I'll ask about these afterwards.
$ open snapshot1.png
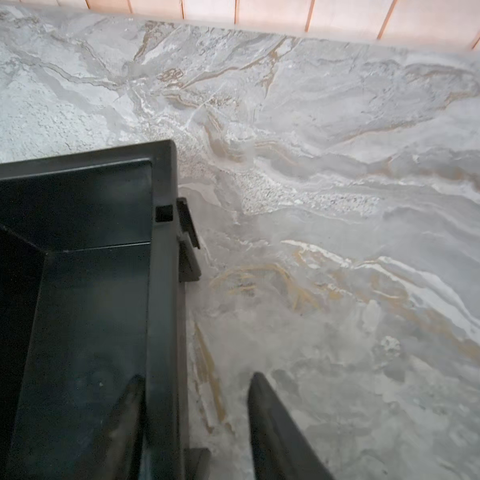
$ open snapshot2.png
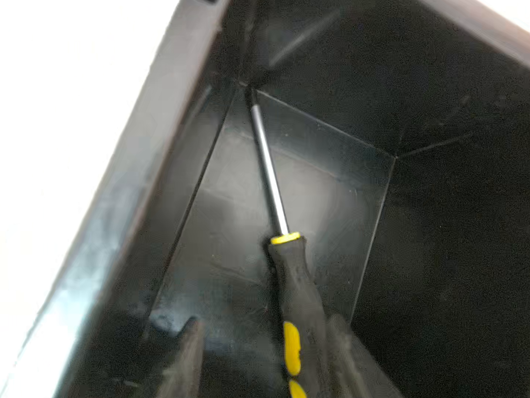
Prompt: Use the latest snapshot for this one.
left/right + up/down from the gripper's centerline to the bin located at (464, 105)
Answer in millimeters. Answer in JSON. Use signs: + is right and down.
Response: {"right_mm": 67, "down_mm": -74}

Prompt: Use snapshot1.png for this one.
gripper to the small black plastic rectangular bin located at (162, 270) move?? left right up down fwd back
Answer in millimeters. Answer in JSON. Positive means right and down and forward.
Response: {"right_mm": -15, "down_mm": -35, "forward_mm": 19}

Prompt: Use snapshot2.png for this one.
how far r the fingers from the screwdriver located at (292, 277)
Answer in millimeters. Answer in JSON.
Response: {"result_mm": 33}

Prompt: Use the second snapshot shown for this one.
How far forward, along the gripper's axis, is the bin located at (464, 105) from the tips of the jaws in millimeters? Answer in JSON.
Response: {"result_mm": 27}

